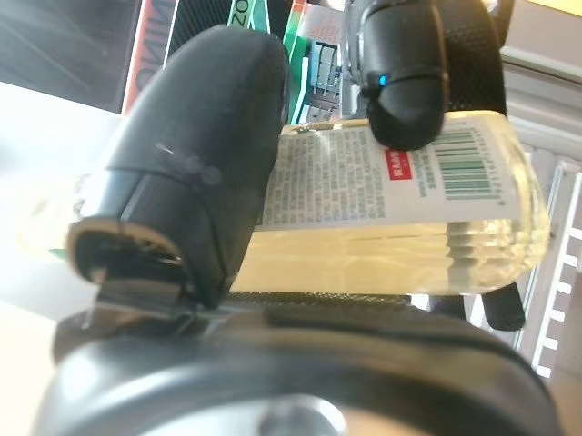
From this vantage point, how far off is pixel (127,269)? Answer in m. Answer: Maybe 0.05 meters.
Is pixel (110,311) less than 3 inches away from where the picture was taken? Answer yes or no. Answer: Yes.
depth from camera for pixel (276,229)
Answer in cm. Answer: Around 7 centimeters.
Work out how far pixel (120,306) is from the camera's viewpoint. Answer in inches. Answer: Roughly 2 inches from the viewpoint.
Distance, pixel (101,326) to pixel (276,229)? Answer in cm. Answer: Around 4 centimeters.
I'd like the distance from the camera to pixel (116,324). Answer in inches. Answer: It's 2 inches away.
